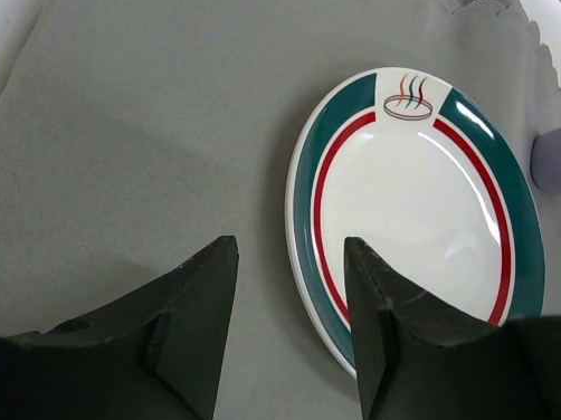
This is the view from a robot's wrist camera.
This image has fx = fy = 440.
Relative to the camera, point [418, 199] is deeper than point [372, 363] by 0.180 m.
Between point [389, 298] and point [294, 294], the one lying at greater depth is point [294, 294].
Between point [283, 216] and point [444, 232], the one more in the foreground is point [283, 216].
From the lens, point [294, 371] is about 0.209 m away.
